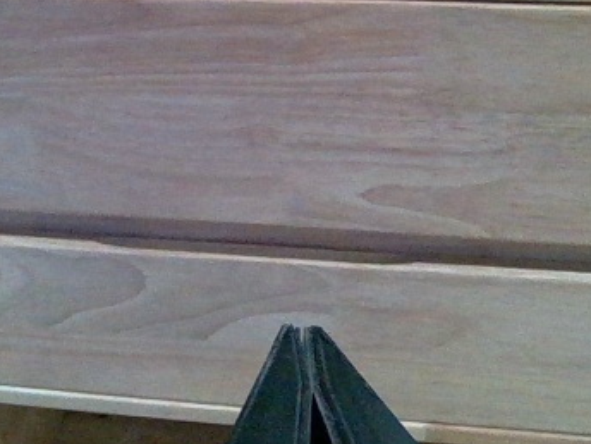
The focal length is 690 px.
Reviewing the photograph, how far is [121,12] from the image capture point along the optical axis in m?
0.321

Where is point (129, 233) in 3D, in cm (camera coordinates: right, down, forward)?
(-10.1, 0.7, 41.0)

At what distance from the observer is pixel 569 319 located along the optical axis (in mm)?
417

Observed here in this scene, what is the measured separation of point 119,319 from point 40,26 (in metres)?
0.198

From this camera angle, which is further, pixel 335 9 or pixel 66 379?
pixel 66 379

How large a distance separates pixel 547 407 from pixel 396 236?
0.167 m

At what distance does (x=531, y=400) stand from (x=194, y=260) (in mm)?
236

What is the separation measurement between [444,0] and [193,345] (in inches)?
10.38

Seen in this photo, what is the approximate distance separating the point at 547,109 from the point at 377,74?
0.084m

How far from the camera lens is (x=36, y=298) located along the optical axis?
436 mm

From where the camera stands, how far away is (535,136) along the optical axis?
0.348m

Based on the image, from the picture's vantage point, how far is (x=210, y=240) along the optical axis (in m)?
0.411

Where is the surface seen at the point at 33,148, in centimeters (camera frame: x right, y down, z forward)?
(-14.5, -4.0, 36.7)

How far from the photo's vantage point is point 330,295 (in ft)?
1.370

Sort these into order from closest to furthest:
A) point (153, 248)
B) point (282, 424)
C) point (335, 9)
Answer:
point (282, 424)
point (335, 9)
point (153, 248)

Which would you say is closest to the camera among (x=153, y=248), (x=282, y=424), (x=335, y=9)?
(x=282, y=424)

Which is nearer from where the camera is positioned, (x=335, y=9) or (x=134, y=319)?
(x=335, y=9)

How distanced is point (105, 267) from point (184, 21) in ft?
0.553

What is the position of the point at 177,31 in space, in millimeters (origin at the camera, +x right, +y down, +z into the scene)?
(-57, -92, 325)

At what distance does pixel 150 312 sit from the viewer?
43.6 centimetres

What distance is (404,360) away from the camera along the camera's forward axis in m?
0.445

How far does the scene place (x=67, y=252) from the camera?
41.1 centimetres

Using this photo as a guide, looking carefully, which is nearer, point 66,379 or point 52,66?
point 52,66
